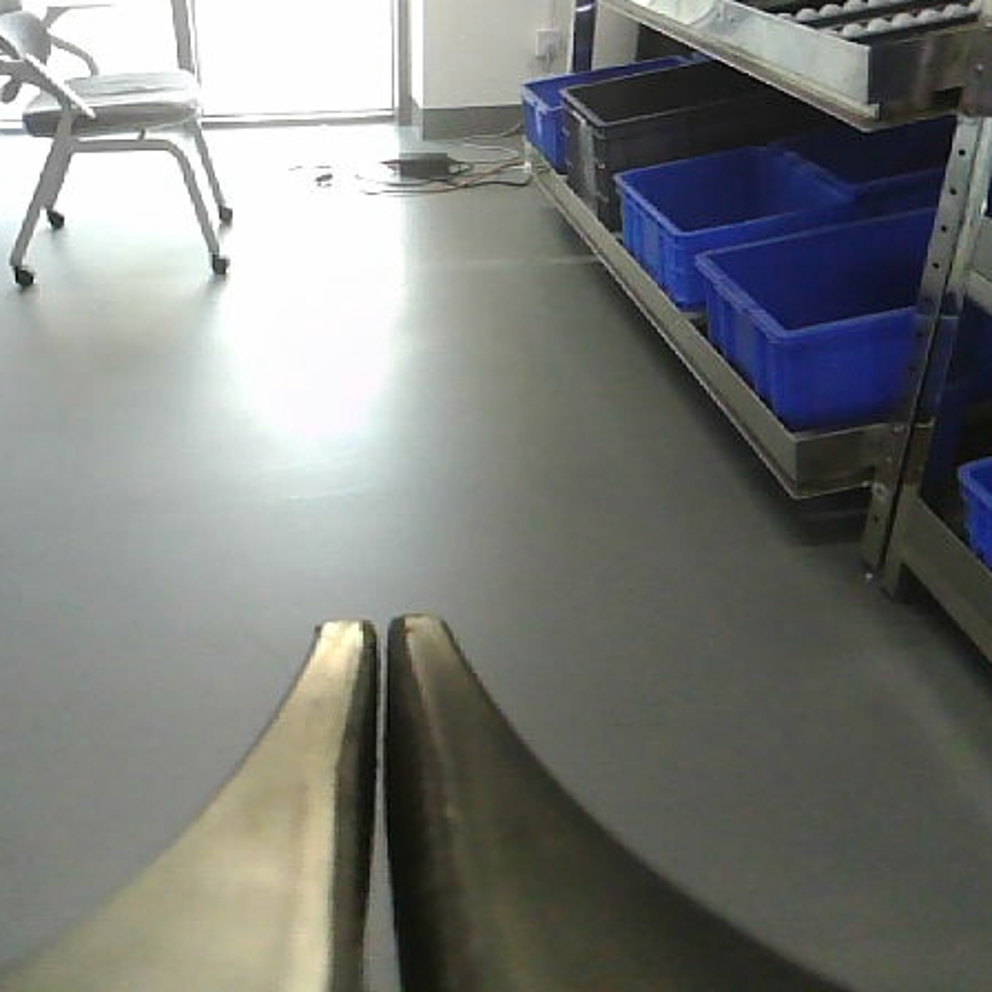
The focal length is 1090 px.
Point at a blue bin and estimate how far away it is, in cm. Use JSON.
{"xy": [689, 207], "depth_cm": 230.9}
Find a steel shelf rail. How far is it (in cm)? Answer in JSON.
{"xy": [811, 461], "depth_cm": 162.1}
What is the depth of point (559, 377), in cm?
230.4
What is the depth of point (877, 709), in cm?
142.6
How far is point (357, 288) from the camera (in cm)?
279.8
